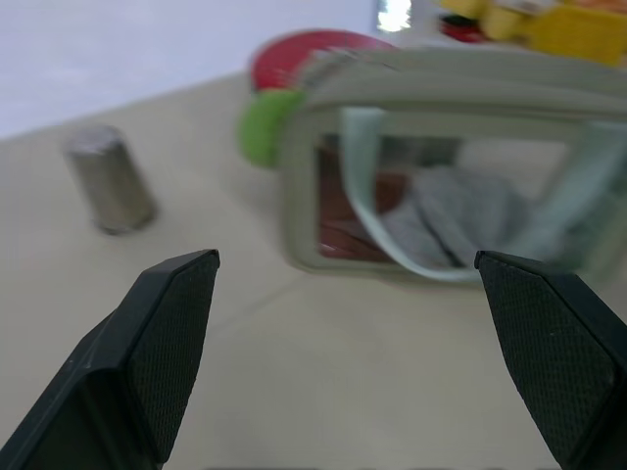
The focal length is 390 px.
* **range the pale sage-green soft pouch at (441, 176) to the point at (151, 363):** 10.6 inches
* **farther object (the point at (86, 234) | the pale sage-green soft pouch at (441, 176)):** the point at (86, 234)
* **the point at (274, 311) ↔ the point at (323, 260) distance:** 2.2 inches
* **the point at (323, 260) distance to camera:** 12.3 inches
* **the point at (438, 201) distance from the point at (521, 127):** 3.2 inches
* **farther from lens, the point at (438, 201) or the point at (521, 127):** the point at (438, 201)
